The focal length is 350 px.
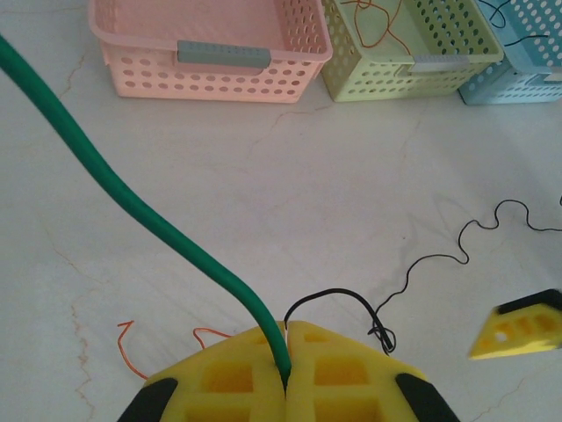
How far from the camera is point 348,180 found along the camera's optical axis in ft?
1.246

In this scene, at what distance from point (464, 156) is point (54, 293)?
47.1 cm

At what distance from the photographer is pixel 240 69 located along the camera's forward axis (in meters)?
0.317

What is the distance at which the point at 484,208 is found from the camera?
1.385 ft

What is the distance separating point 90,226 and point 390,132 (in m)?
0.342

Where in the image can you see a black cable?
(350, 294)

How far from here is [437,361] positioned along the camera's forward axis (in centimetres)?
33.1

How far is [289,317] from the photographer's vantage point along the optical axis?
307mm

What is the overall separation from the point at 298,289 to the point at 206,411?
263mm

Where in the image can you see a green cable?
[149, 220]

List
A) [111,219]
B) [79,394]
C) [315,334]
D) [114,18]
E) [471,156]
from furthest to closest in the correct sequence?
[471,156], [114,18], [111,219], [79,394], [315,334]

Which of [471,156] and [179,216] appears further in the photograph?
[471,156]

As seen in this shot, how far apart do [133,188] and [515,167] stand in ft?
1.579

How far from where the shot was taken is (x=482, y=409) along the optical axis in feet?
1.069

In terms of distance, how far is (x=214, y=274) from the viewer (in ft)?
0.213

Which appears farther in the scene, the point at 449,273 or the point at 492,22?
the point at 492,22

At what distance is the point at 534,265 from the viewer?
16.18 inches

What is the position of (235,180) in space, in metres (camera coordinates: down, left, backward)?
(-0.029, 0.045, -0.342)

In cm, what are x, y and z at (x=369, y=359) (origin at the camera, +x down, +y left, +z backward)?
(3.0, -1.8, -7.0)
